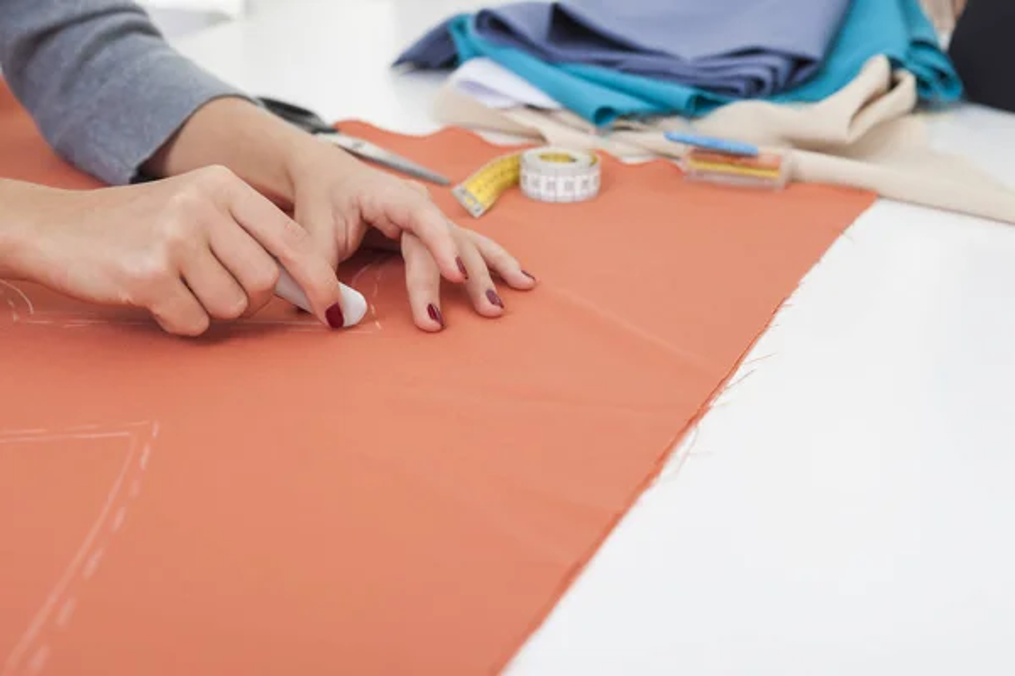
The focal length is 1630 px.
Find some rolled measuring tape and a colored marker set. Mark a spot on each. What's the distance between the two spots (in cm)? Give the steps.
Rolled measuring tape: at (532, 178), depth ≈ 117.9 cm
Colored marker set: at (731, 163), depth ≈ 121.1 cm
Gap across the image ≈ 15.0 cm
Depth gap = 121.1 − 117.9 = 3.2 cm
Distance = √(gap across the image² + depth gap²) = √(15.0² + 3.2²) = 15.3 cm
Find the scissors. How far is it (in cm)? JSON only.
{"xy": [349, 141], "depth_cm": 122.9}
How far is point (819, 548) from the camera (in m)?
0.817
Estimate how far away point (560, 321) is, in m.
0.986
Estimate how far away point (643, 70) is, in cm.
137.8
